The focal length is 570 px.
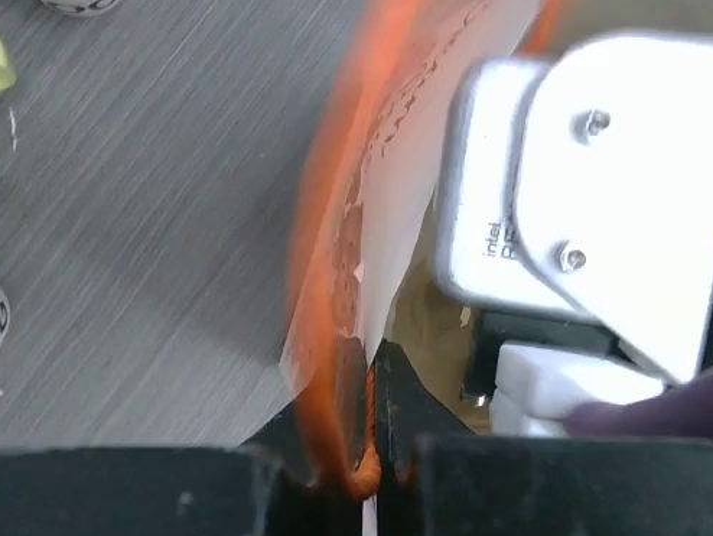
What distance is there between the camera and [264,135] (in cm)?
37.9

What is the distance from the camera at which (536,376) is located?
123 mm

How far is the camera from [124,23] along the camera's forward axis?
354 millimetres

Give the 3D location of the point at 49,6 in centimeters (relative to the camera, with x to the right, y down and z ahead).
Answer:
(-17.7, -15.1, 33.5)

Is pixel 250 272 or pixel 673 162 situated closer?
pixel 673 162

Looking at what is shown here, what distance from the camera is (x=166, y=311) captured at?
373mm

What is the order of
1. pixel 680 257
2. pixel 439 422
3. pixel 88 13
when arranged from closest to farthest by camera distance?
1. pixel 439 422
2. pixel 680 257
3. pixel 88 13

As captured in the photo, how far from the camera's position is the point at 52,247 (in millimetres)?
354

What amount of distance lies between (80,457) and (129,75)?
1.212 ft

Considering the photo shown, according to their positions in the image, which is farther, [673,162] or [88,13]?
[88,13]

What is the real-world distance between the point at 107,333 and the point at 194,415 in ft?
0.25

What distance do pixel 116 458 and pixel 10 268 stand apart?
14.57 inches

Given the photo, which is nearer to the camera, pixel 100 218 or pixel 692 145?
pixel 692 145

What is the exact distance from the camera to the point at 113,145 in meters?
0.36

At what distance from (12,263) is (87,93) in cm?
11.3

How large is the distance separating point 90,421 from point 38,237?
0.392ft

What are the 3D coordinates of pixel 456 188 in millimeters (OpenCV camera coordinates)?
(20, -16, 114)

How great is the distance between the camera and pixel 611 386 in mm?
120

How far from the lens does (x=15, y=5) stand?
1.114 feet

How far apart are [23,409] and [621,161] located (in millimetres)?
374

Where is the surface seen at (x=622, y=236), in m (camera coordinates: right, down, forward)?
(0.053, -0.006, 0.110)

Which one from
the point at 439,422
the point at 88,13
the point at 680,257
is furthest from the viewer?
the point at 88,13

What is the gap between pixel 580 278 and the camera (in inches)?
4.41
